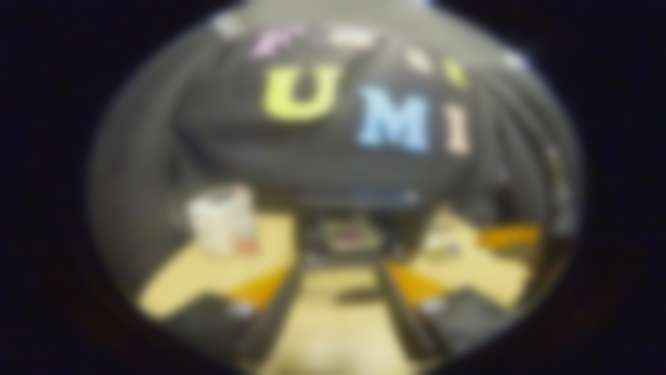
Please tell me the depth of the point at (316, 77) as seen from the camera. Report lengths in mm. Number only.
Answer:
594
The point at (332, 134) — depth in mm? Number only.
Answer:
646
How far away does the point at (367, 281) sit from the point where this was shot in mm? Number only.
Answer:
358
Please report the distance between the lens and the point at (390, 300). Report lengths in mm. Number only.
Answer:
85
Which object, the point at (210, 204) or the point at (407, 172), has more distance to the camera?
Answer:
point at (407, 172)
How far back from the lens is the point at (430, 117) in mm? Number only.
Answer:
659
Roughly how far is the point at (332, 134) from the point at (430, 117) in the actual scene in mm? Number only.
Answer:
522
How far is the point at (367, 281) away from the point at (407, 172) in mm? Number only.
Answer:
557
